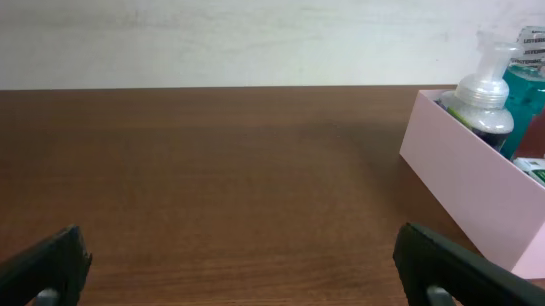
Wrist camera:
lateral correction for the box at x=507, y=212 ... right
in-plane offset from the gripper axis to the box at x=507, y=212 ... right: 22 cm / down: 11 cm
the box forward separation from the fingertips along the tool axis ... 14 cm
